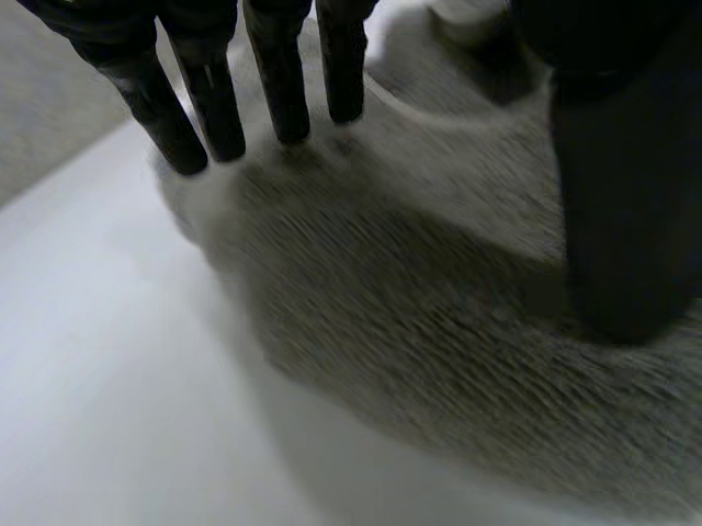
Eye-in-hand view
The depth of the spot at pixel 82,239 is three hundred fifty-three millimetres.
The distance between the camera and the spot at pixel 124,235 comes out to three hundred twenty-eight millimetres.
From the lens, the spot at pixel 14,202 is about four hundred ninety-nine millimetres away.
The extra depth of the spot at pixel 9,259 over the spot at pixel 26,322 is ninety-four millimetres.
